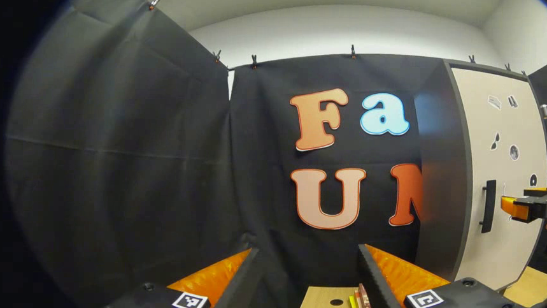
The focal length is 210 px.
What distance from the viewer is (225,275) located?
106 mm

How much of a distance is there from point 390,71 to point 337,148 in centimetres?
57.2

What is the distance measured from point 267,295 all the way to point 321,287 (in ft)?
1.086

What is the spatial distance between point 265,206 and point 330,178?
35.6 centimetres

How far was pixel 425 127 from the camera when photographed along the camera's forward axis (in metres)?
0.588

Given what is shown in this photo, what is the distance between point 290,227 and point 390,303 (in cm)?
93.0

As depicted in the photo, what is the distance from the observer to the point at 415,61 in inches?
32.23

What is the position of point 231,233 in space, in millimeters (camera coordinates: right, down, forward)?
(-204, 405, 860)

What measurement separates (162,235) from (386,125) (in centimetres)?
102.3

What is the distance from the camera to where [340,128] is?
90.3cm

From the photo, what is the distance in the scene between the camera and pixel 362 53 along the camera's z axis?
3.198 ft

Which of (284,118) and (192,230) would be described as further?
(284,118)

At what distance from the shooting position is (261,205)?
97.6 centimetres

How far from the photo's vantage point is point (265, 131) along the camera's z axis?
104.9 centimetres

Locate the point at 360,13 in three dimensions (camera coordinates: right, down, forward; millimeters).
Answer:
(694, -1434, 1267)

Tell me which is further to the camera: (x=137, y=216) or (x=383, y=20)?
(x=383, y=20)

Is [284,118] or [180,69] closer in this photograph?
[180,69]

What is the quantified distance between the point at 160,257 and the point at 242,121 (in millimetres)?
810

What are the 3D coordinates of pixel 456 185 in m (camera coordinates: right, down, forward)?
(0.467, 0.092, 0.362)

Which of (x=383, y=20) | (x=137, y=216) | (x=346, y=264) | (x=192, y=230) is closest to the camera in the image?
(x=137, y=216)

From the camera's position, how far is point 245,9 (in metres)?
1.771

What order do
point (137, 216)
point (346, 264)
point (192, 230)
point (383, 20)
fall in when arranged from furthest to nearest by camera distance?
point (383, 20), point (346, 264), point (192, 230), point (137, 216)

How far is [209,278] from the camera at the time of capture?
0.328 ft
